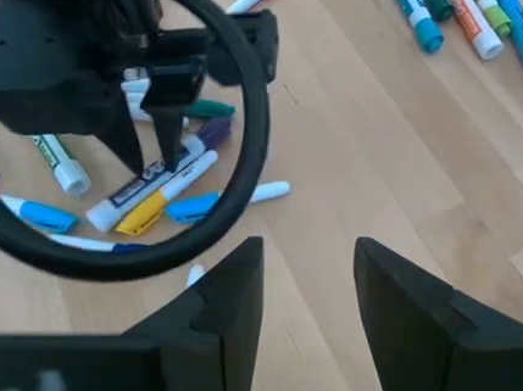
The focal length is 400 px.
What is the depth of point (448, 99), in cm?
32.8
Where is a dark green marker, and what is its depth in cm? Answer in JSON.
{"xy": [438, 1], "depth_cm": 35.7}
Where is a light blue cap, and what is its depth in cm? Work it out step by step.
Pixel: (427, 29)
Edges: (421, 20), (437, 50)
Apparent size = √((437 − 421)² + (50 − 20)²) = 34 px
Physical size ≈ 3.1 cm
Distance = focal length × physical size / apparent size = 400 × 3.1 / 34 = 36.5 cm
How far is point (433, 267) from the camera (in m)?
0.270
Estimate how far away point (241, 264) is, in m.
0.086
